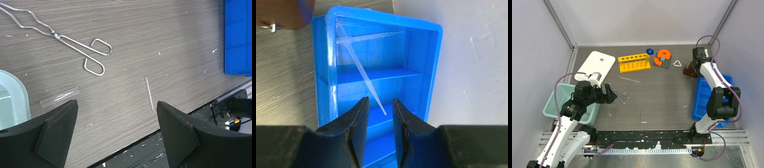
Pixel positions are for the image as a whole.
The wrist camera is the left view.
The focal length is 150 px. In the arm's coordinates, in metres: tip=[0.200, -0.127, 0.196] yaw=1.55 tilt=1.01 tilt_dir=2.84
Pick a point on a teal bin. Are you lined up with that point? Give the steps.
Teal bin: pixel (20, 91)
Going straight down, the gripper lands at: (81, 99)
Gap right in the image ≈ -0.087 m
Gap up in the image ≈ 0.010 m
Image right, in the arm's axes = (cos(yaw), sin(yaw)) = (cos(1.55), sin(1.55)) = (0.021, 1.000)
Image up, in the arm's axes = (-sin(yaw), cos(yaw)) = (-1.000, 0.021)
Move = gap right × image right + gap up × image up = -0.087 × (0.021, 1.000) + 0.010 × (-1.000, 0.021) = (-0.012, -0.087) m
New position = tip + move = (0.200, -0.127) + (-0.012, -0.087) = (0.188, -0.214) m
Length of the move = √((-0.012)² + (-0.087)²) = 0.088 m
Lined up (within 0.02 m)? 0.088 ≥ 0.02, so no
